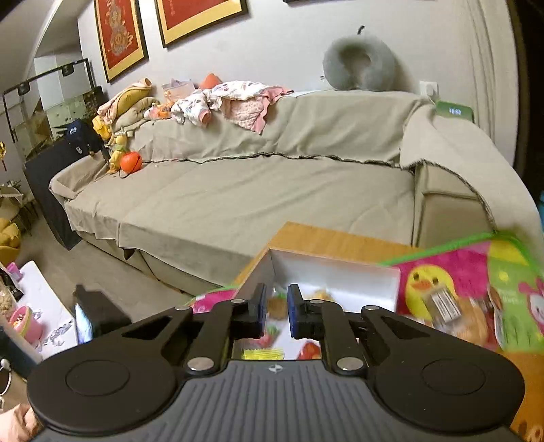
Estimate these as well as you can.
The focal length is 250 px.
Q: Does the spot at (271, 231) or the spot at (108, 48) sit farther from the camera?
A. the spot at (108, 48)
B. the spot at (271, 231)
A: A
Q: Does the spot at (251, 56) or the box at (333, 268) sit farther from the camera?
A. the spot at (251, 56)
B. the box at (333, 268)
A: A
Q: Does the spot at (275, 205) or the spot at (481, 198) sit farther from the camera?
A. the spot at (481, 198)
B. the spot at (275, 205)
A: B
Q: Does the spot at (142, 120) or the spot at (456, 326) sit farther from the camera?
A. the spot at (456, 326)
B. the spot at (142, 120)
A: B
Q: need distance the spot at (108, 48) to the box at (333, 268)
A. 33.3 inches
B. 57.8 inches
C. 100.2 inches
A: C
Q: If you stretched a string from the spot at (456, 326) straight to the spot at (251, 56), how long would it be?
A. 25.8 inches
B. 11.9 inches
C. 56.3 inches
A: C
